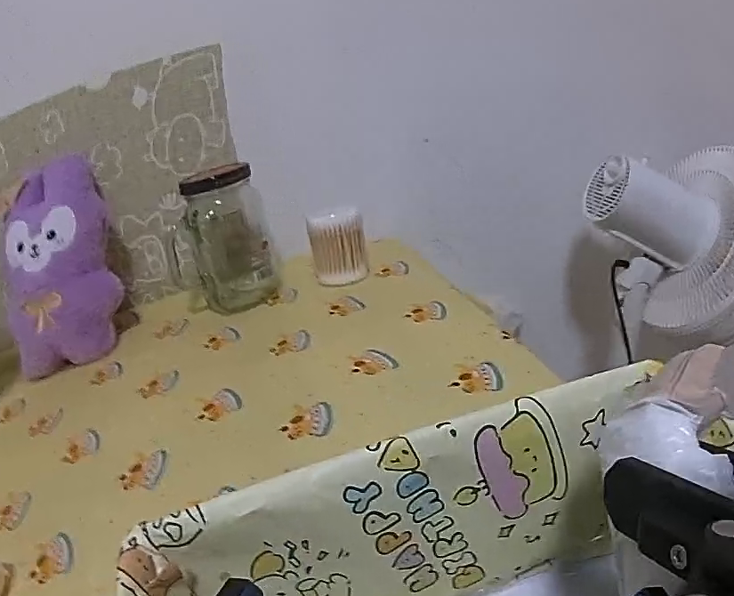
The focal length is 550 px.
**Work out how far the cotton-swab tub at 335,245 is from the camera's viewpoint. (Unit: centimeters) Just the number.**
54.7

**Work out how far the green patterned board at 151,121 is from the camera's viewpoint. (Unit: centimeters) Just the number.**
56.4

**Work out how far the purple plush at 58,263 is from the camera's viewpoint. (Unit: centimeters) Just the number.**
48.7

